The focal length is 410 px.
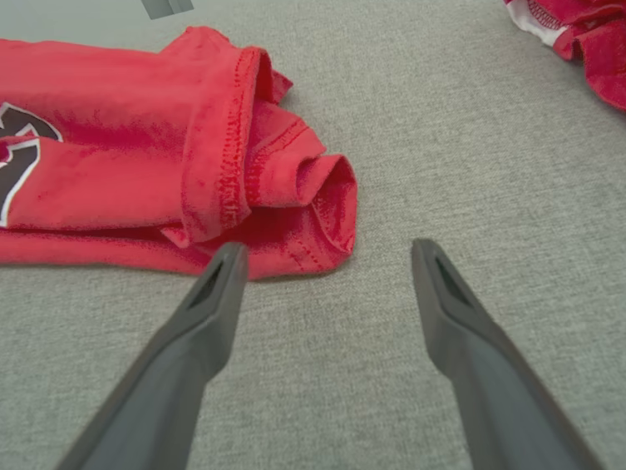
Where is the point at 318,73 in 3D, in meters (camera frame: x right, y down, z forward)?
(0.003, -0.088, 0.221)

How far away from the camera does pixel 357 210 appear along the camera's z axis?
0.520ft

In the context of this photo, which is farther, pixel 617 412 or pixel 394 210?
pixel 394 210

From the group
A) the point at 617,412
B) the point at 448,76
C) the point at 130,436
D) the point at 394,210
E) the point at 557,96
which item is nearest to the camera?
the point at 130,436

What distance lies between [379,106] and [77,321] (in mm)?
157

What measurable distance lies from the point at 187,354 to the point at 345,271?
0.077 metres

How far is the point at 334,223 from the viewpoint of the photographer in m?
0.146

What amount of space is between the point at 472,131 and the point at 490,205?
4.0 centimetres

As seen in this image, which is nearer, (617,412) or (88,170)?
(617,412)

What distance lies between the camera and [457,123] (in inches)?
6.97

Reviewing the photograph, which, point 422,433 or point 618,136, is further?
point 618,136

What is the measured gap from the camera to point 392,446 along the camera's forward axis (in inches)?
4.45

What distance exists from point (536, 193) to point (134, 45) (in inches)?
11.56

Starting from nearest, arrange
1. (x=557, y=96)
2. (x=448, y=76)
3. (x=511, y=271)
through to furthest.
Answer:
(x=511, y=271) → (x=557, y=96) → (x=448, y=76)

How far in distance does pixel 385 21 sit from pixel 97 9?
0.578 metres

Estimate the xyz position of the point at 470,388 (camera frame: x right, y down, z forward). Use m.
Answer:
(0.028, 0.027, 0.074)

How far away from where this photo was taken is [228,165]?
122mm

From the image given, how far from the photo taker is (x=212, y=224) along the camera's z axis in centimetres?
12.5

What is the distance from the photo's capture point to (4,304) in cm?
16.3

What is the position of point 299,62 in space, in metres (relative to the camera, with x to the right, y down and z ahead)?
(-0.007, -0.099, 0.232)

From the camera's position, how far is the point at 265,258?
0.466ft

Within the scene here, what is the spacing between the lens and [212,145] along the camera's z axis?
124 millimetres

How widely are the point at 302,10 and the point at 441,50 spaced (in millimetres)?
119
